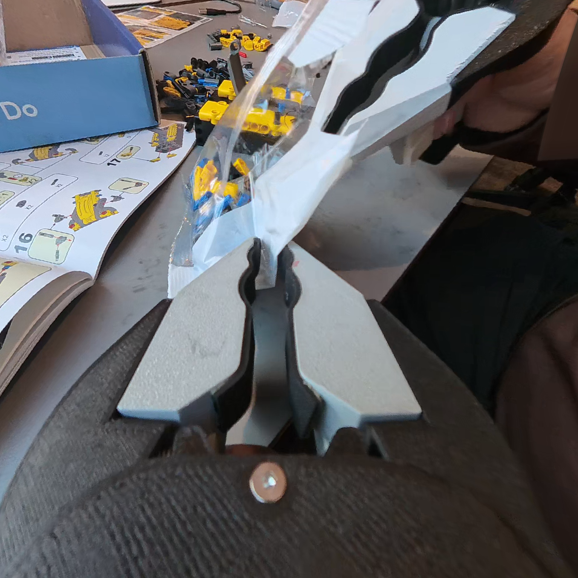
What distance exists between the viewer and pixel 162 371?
0.072 metres

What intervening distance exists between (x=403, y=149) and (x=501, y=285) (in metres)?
0.224

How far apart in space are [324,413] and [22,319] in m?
0.133

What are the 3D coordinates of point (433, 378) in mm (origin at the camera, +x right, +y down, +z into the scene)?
(33, 21, 75)

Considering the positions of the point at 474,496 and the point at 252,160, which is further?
the point at 252,160

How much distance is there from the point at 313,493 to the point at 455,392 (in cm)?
4.1

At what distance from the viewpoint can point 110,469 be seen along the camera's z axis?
5.5cm

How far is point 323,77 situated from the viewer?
1.207 feet

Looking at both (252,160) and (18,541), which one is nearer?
(18,541)

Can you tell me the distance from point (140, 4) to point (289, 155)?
0.613 metres

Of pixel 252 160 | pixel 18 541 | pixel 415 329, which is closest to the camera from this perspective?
pixel 18 541

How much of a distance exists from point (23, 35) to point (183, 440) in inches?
19.11

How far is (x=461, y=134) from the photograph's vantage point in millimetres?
231

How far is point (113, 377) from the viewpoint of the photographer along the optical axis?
7.0 centimetres

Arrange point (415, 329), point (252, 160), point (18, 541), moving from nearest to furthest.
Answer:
point (18, 541) → point (252, 160) → point (415, 329)

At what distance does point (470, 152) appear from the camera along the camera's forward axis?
0.967ft

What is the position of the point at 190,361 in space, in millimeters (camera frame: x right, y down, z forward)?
(-24, 18, 75)

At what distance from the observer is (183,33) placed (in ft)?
1.367

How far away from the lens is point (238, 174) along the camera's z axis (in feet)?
0.489

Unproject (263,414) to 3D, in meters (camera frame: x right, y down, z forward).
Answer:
(-0.012, 0.054, 0.135)

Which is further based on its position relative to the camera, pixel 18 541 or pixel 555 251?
pixel 555 251

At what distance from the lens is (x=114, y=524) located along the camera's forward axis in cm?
4.6

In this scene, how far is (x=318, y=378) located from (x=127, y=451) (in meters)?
0.041
